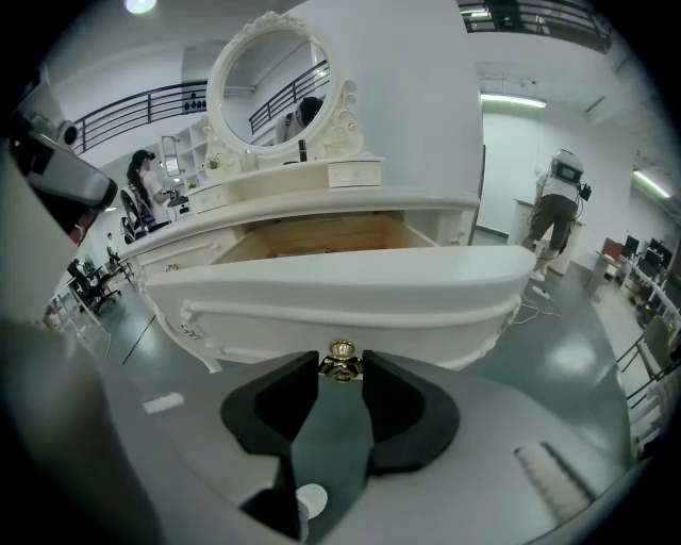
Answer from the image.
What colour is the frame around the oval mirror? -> white or cream
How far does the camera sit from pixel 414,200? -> 9.0 in
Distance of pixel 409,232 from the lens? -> 9.9 in
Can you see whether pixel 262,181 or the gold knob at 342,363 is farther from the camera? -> Pixel 262,181
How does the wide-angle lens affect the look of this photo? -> It bends straight lines into curves and leaves the corners dark.
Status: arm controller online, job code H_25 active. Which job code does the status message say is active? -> The active job code is H_25.
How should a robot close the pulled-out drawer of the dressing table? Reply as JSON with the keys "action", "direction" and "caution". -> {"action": "push the drawer front gently", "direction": "straight in towards the table", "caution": "keep the push level and stop when the drawer is shut"}
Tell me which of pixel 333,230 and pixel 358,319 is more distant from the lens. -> Pixel 333,230
